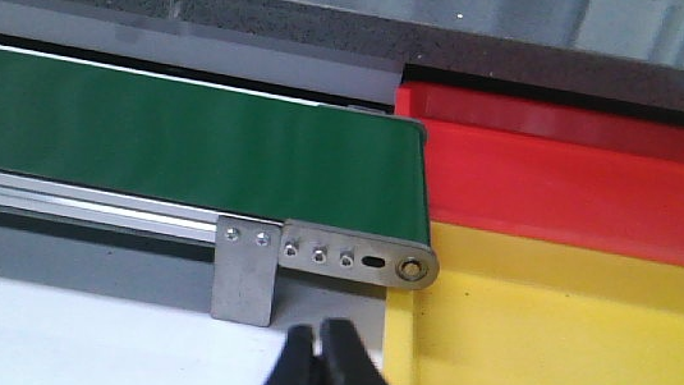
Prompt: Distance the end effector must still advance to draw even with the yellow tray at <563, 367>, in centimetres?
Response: 20.2

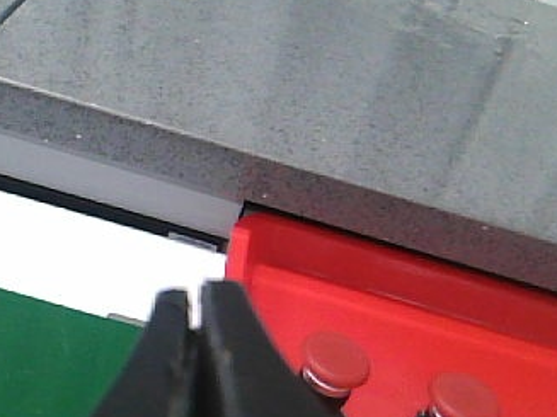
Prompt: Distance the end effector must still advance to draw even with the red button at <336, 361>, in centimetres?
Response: 26.7

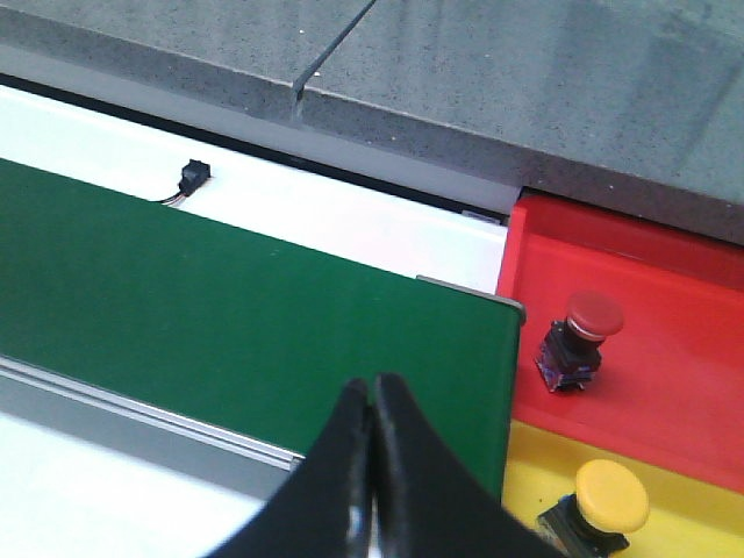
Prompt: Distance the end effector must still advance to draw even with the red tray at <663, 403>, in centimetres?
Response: 27.3

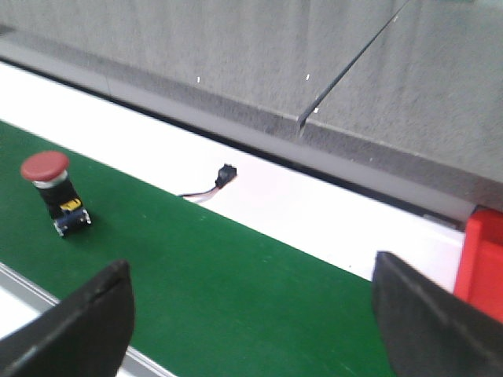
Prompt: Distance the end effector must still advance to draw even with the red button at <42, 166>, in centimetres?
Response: 21.2

